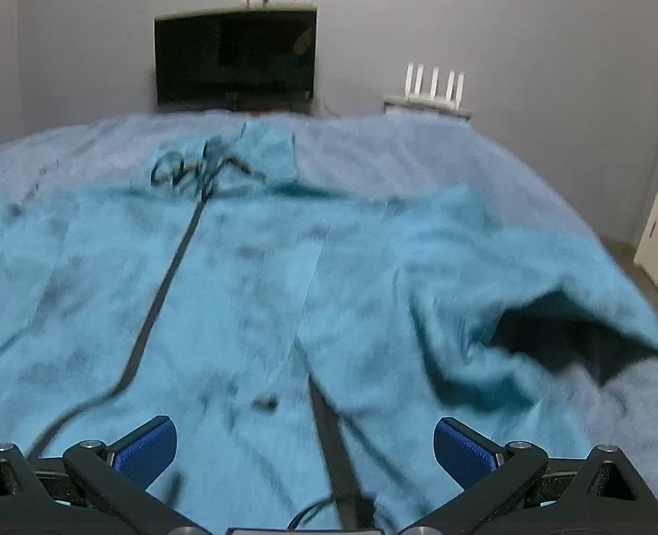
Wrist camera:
### Give a pixel on a white router, and its distance along the optical axis in mm.
432,89, 1921 mm

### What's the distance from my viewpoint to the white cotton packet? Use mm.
not in frame

### Any dark monitor in view? Yes or no?
yes

